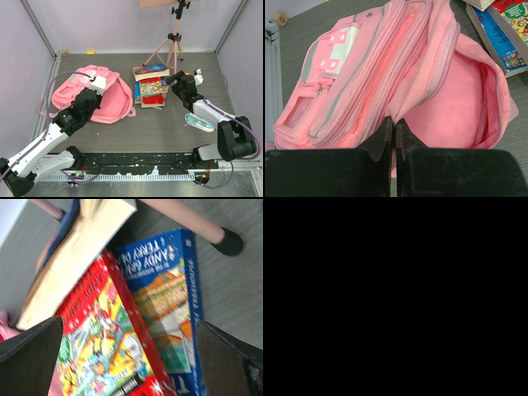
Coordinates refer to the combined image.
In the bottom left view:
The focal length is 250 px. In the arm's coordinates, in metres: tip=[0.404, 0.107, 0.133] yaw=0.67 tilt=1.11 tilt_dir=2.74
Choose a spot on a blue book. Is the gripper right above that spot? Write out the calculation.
Blue book: at (168, 291)
Going straight down, the gripper lands at: (213, 318)
Error right in the image ≈ -0.031 m
Error up in the image ≈ 0.025 m
Image right, in the arm's axes = (cos(yaw), sin(yaw)) = (cos(0.67), sin(0.67)) = (0.784, 0.621)
Image up, in the arm's axes = (-sin(yaw), cos(yaw)) = (-0.621, 0.784)
Move = error right * image right + error up * image up = -0.031 * (0.784, 0.621) + 0.025 * (-0.621, 0.784) = (-0.040, 0.000) m
New position = tip + move = (0.404, 0.107) + (-0.040, 0.000) = (0.364, 0.107) m
Length of the move = sqrt((-0.040)^2 + 0.000^2) = 0.040 m
Lined up (within 0.02 m)? 0.040 >= 0.02, so no
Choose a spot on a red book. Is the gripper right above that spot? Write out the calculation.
Red book: at (111, 348)
Going straight down, the gripper lands at: (213, 318)
Error right in the image ≈ -0.066 m
Error up in the image ≈ -0.029 m
Image right, in the arm's axes = (cos(yaw), sin(yaw)) = (cos(0.67), sin(0.67)) = (0.784, 0.621)
Image up, in the arm's axes = (-sin(yaw), cos(yaw)) = (-0.621, 0.784)
Move = error right * image right + error up * image up = -0.066 * (0.784, 0.621) + (-0.029) * (-0.621, 0.784) = (-0.034, -0.064) m
New position = tip + move = (0.404, 0.107) + (-0.034, -0.064) = (0.370, 0.043) m
Length of the move = sqrt((-0.034)^2 + (-0.064)^2) = 0.072 m
Lined up (within 0.02 m)? 0.072 >= 0.02, so no
